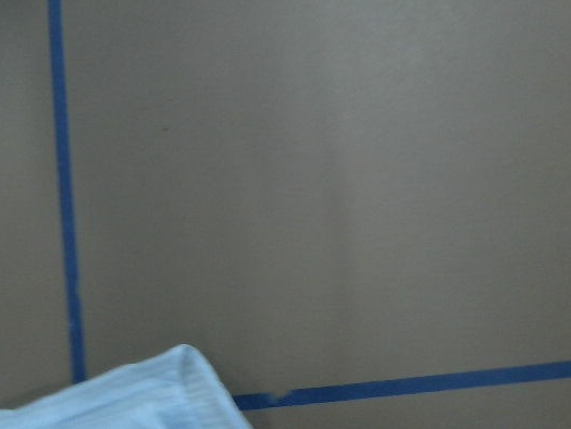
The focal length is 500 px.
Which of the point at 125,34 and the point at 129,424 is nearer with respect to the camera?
the point at 129,424

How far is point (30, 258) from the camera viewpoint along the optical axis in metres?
0.34

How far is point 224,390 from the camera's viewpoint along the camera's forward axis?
32.2cm

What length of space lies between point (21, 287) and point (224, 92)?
7.56 inches

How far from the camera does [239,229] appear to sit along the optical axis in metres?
0.33

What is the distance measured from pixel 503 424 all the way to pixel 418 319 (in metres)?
0.08

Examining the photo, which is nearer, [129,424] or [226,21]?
[129,424]

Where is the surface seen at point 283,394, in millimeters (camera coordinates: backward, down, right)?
(-319, 113, -2)

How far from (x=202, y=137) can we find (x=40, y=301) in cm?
15.5

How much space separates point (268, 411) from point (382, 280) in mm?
109

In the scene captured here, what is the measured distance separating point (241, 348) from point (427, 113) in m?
0.20

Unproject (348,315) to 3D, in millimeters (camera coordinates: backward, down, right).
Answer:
(-321, 63, 40)

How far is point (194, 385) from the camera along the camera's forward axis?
32.2 cm

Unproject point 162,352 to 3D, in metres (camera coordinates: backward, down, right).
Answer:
(-0.328, 0.089, -0.080)

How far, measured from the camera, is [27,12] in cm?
35.5

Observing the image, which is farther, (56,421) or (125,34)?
(125,34)

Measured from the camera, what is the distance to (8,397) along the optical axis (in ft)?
1.09

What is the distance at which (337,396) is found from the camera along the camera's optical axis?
31.6cm

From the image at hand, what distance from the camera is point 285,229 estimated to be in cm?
32.9

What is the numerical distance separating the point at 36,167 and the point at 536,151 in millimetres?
335

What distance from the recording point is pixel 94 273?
0.34 metres
